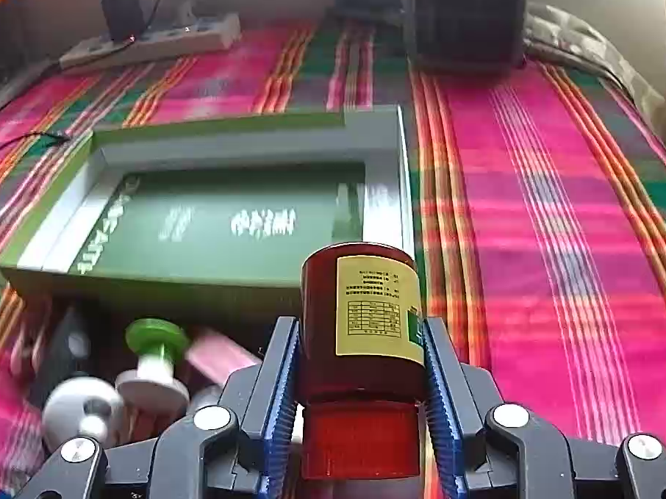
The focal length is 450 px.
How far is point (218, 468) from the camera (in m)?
0.068
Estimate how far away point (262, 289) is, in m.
0.197
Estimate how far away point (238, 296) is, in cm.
20.1
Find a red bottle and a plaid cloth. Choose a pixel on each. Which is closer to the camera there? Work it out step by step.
Red bottle: at (359, 372), depth ≈ 9.2 cm
Plaid cloth: at (576, 267), depth ≈ 23.7 cm
Compare the depths: 9.2 < 23.7
Closer to the camera: red bottle
